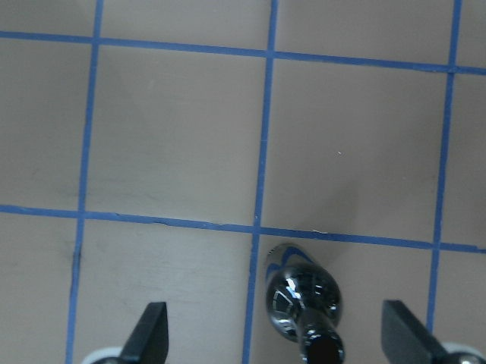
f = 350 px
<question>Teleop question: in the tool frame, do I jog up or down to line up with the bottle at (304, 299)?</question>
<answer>Down.</answer>
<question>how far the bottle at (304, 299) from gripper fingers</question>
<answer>Roughly 6.2 inches.</answer>
